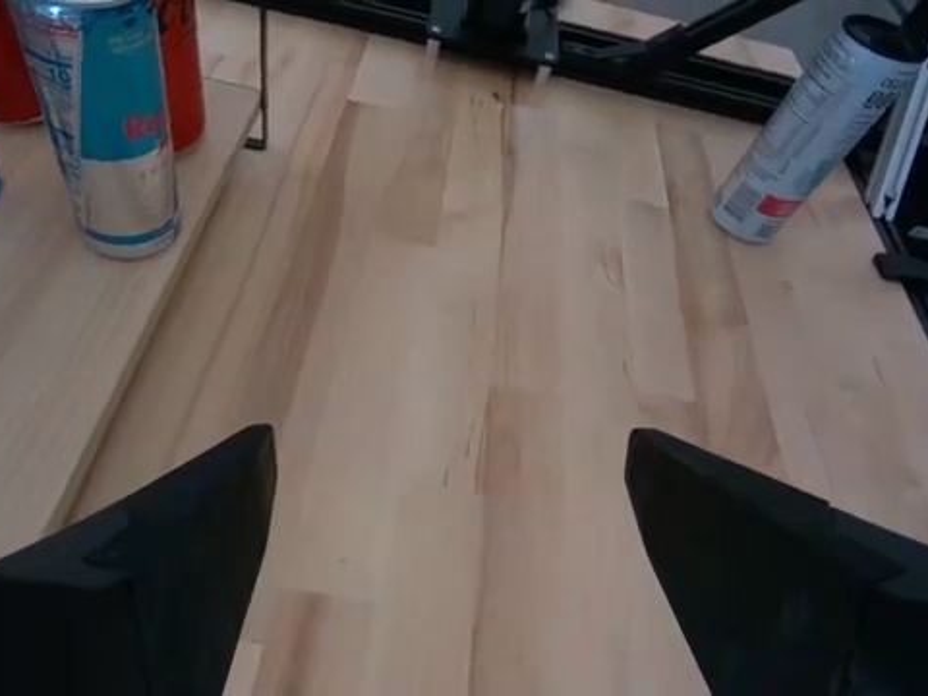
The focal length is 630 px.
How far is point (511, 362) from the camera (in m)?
0.390
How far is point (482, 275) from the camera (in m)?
0.430
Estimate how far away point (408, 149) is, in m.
0.498
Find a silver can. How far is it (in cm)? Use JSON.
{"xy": [89, 39], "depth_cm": 23.6}
